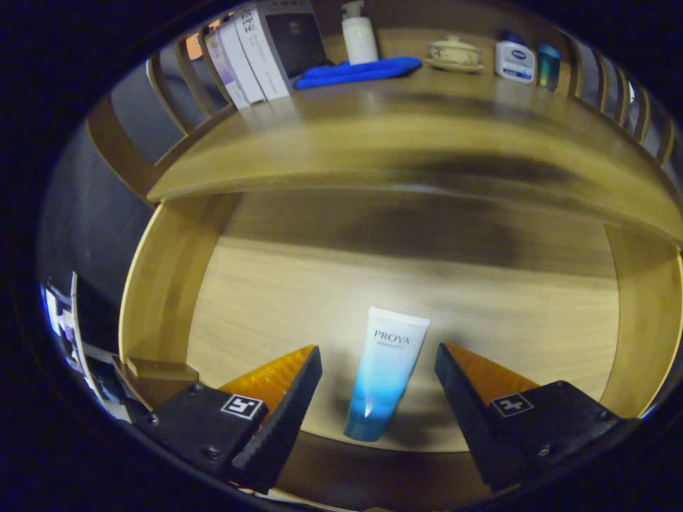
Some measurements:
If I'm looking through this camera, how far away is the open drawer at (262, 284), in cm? ~23.3 centimetres
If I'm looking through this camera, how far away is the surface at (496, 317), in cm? ~15.7 centimetres
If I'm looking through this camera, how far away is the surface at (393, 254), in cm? ~20.9 centimetres
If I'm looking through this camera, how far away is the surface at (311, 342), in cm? ~19.1 centimetres
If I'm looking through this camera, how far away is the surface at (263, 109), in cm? ~22.0 centimetres
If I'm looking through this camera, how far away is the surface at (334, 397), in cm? ~16.2 centimetres
